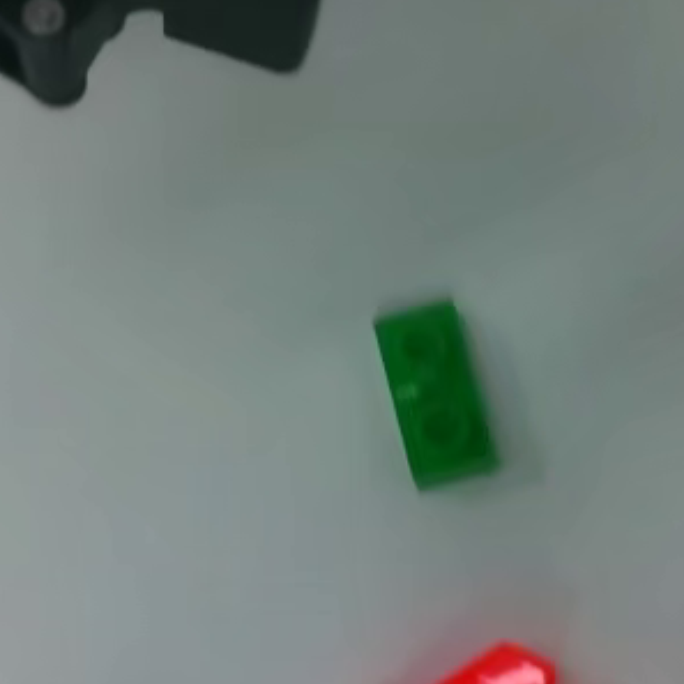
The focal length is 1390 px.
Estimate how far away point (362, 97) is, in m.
0.276
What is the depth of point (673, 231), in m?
0.259
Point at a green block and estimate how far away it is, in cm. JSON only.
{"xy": [422, 346], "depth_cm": 25.3}
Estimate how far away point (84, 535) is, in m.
0.264
